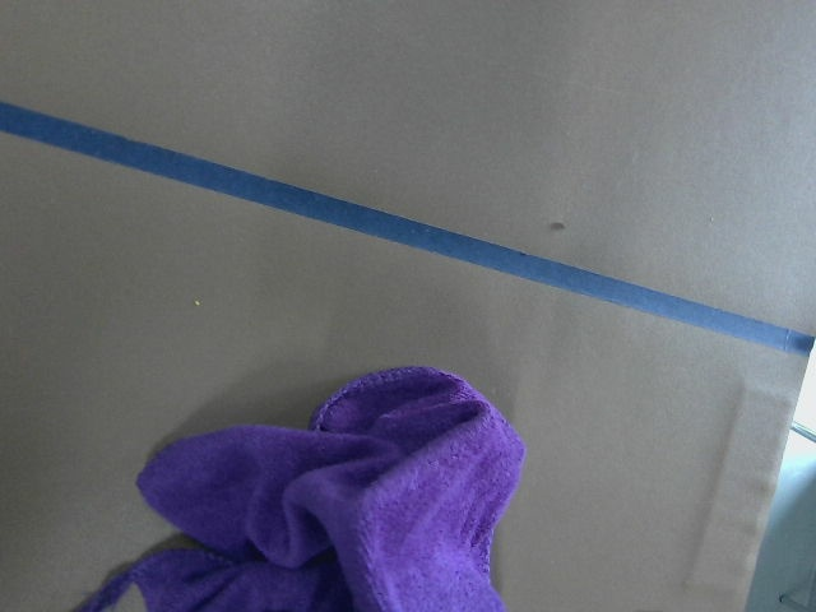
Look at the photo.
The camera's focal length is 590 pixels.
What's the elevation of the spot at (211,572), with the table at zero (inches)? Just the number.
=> 0.6
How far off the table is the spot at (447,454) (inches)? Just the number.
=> 2.5
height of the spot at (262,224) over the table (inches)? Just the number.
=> 0.0
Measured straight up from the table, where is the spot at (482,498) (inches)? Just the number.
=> 1.7
